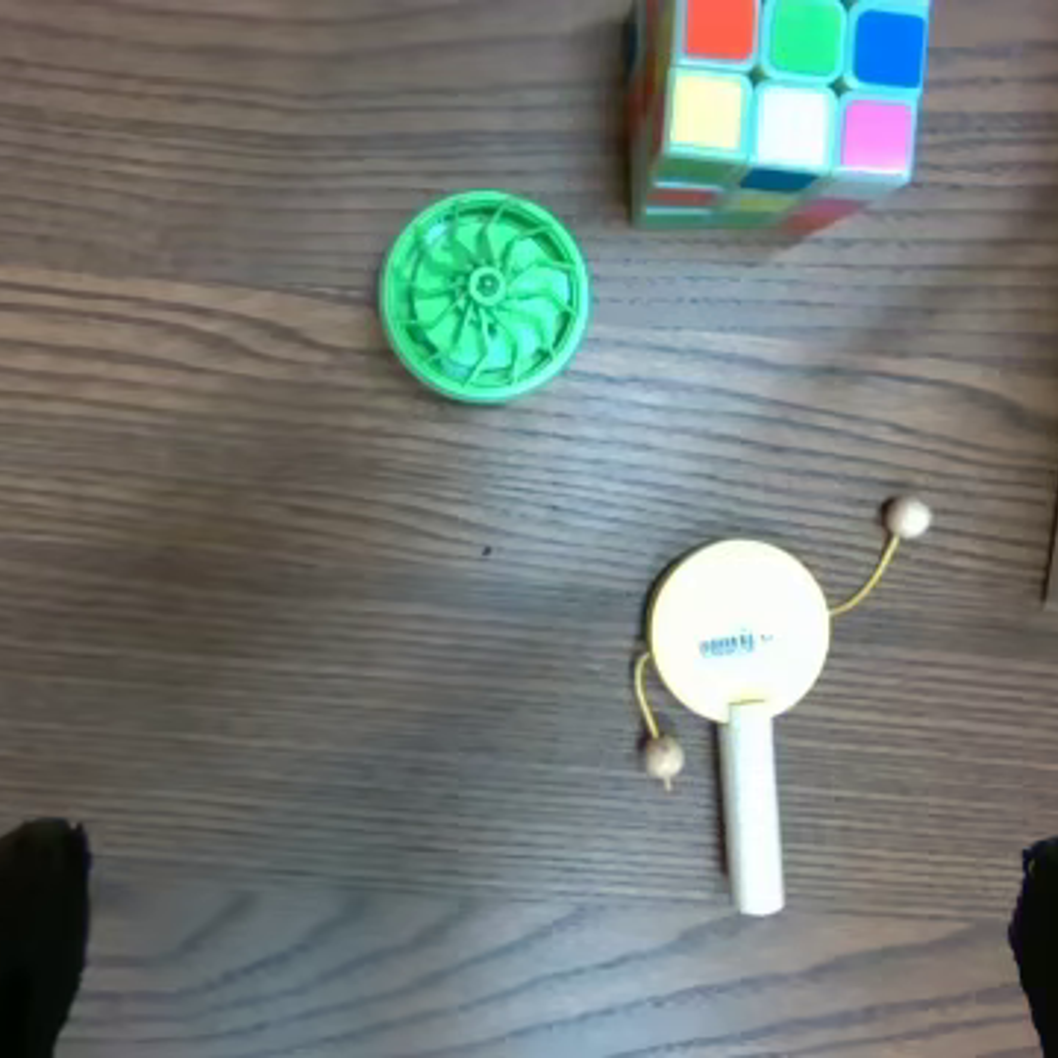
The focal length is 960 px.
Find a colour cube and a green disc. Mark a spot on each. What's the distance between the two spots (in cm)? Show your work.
Colour cube: pixel (786, 104), depth ≈ 20.3 cm
Green disc: pixel (486, 292), depth ≈ 23.3 cm
Difference across the image ≈ 7.4 cm
Depth difference = 23.3 - 20.3 = 3.0 cm
Straight-line distance = √(difference across the image² + depth difference²) = √(7.4² + 3.0²) = 8.0 cm
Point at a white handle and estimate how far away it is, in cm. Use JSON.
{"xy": [753, 812], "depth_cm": 26.1}
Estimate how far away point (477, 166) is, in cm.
25.3
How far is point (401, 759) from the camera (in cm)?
26.4
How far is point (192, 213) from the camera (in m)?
0.246
